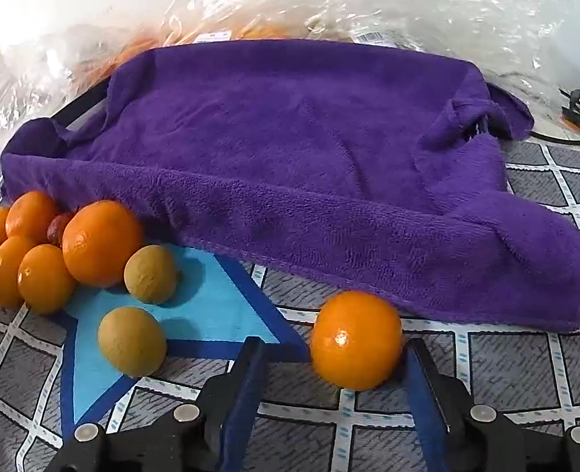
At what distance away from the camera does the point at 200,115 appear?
0.250 meters

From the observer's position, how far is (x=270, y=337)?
0.422ft

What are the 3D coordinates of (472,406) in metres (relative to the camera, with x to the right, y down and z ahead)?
(0.044, 0.041, 0.069)

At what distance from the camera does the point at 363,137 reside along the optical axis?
0.207m

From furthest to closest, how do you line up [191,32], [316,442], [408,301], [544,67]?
1. [191,32]
2. [544,67]
3. [408,301]
4. [316,442]

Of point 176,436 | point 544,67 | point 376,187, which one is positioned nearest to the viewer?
point 176,436

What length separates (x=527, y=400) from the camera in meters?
0.093

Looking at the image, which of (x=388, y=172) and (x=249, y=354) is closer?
(x=249, y=354)

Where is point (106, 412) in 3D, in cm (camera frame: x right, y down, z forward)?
(-7.4, 6.6, 11.0)

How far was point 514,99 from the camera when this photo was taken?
0.212m

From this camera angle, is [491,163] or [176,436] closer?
[176,436]

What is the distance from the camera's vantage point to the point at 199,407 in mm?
75

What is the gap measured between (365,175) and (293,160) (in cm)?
4.2

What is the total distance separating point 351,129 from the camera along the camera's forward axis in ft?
0.701

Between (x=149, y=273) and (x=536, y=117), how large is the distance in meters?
0.310

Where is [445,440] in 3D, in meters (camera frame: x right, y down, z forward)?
(0.033, 0.044, 0.060)

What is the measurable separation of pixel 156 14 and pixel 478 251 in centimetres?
53.1

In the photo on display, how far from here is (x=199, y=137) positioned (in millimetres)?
226

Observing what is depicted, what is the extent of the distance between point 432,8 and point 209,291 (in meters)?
0.333

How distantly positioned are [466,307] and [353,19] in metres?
0.290

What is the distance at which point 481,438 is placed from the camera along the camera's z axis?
0.186 ft

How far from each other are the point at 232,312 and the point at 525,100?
0.979 feet
